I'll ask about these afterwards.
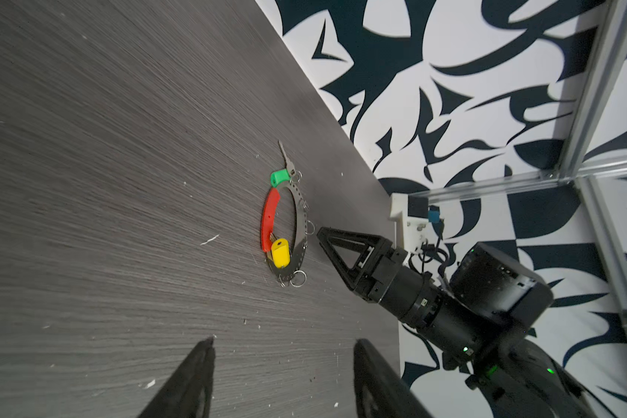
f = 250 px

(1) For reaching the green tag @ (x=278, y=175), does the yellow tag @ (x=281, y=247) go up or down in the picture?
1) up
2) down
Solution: 1
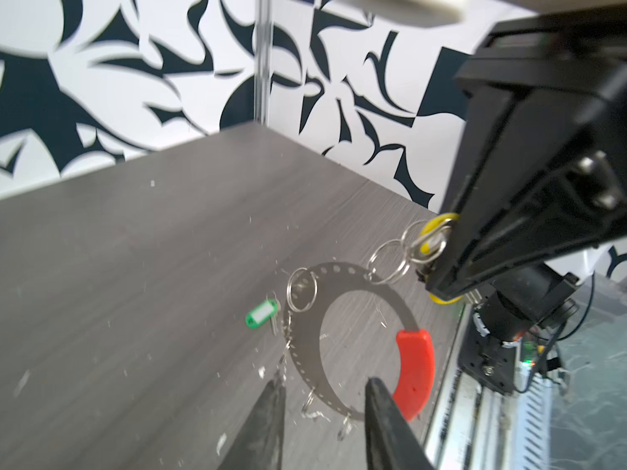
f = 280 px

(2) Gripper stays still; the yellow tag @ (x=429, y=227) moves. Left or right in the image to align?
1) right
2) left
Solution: 2
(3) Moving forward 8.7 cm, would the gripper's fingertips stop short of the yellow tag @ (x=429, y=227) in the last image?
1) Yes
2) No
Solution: 2
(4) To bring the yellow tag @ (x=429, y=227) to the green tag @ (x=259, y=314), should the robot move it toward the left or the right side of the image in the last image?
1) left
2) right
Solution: 1
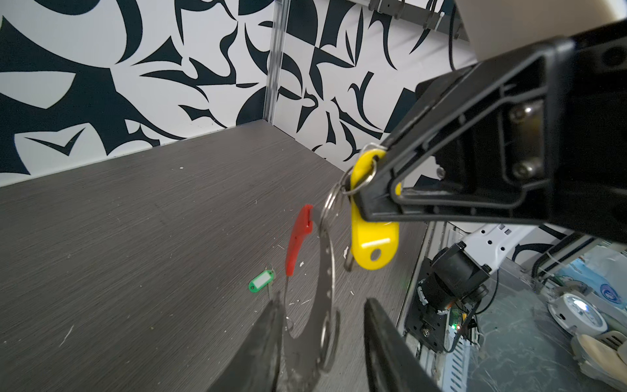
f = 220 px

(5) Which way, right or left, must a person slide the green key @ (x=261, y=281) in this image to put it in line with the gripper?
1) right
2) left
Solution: 1
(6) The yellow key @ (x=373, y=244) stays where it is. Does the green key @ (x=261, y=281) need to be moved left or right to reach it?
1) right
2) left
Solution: 1
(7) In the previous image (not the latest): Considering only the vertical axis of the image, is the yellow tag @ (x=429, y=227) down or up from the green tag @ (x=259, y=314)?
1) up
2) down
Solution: 1
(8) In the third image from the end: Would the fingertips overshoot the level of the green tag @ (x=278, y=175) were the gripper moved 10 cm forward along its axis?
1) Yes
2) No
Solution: 2
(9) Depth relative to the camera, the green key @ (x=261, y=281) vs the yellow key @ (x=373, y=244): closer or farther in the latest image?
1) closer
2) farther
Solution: 2
